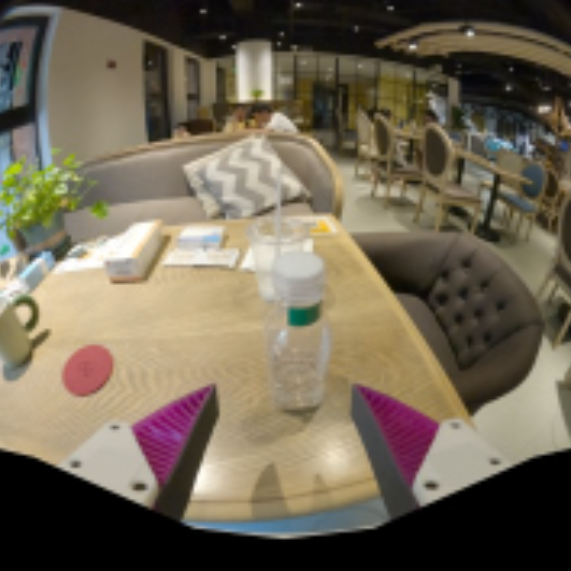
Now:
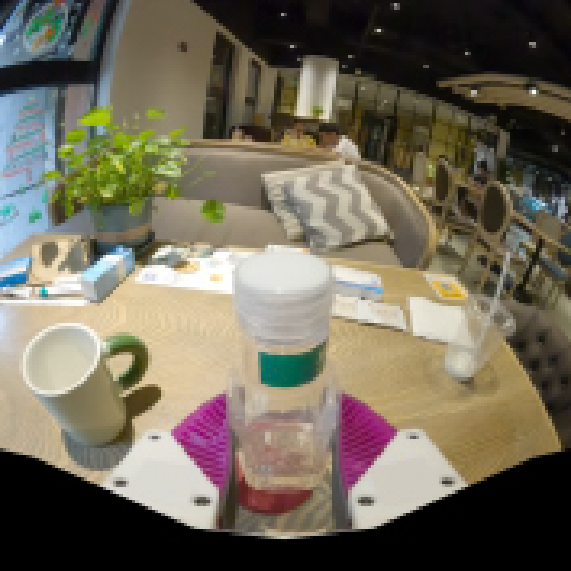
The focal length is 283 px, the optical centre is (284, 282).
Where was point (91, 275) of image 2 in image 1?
[24, 274]
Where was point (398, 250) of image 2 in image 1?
[315, 205]
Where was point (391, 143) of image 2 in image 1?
[344, 110]
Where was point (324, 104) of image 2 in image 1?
[263, 85]
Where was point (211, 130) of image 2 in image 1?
[157, 134]
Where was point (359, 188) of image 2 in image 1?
[268, 157]
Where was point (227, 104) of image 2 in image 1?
[168, 106]
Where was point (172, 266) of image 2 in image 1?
[78, 256]
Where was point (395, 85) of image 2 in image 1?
[333, 53]
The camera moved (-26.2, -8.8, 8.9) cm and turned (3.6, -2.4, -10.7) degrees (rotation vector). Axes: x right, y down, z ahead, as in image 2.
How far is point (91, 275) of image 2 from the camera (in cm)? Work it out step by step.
Match in image 1: (24, 274)
Lens distortion: too large to triangulate
Depth ≈ 36.0 cm
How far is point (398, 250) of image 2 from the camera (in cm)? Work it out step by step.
Match in image 1: (315, 205)
Lens distortion: too large to triangulate
Depth ≈ 120.5 cm
